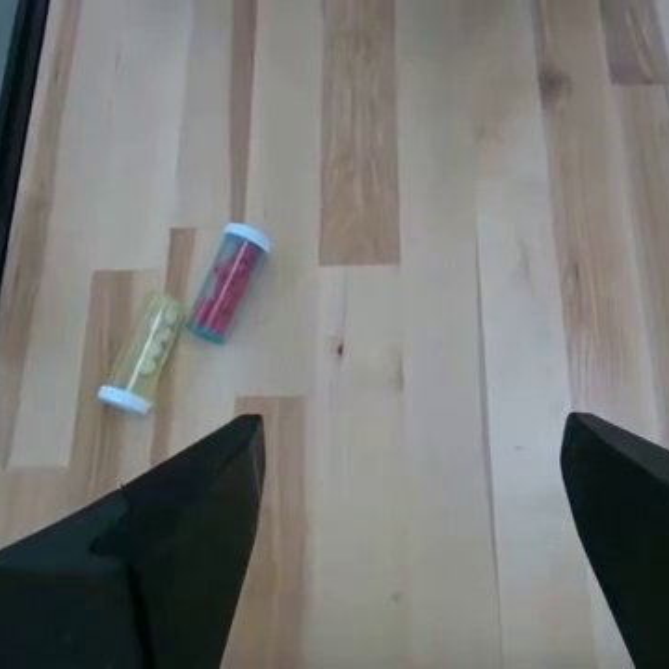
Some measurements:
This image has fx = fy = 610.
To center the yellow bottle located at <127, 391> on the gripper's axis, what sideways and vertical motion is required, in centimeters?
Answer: 12.9 cm to the left; 7.6 cm down.
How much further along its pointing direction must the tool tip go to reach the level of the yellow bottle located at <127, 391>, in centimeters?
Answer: Roughly 18.1 cm.
